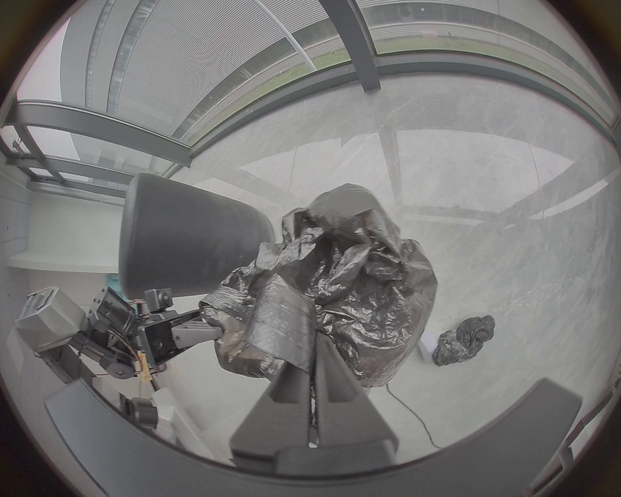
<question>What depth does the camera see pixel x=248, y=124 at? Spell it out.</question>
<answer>Seventy-six centimetres</answer>
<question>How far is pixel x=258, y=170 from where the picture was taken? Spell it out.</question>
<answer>Sixty-six centimetres</answer>
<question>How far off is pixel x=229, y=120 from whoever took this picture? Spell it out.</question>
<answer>Seventy-eight centimetres</answer>
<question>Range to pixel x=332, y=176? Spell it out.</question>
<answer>Forty-nine centimetres</answer>
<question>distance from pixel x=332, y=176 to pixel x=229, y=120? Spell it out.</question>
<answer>Eighty-three centimetres</answer>
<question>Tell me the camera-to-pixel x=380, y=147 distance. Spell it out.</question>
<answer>Forty-two centimetres</answer>
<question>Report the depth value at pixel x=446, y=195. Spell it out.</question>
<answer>Thirty-three centimetres</answer>
